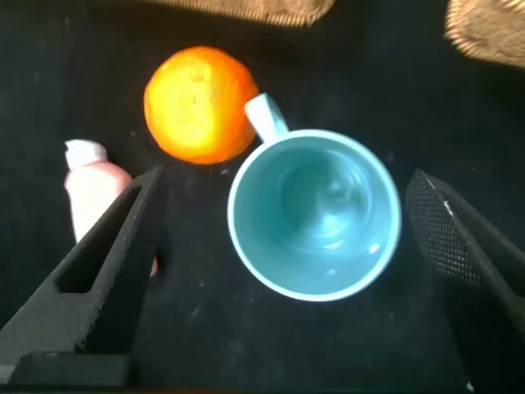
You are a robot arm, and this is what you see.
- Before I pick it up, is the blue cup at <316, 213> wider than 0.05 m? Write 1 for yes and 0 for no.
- 1
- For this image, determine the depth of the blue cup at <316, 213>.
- About 0.244 m from the camera.
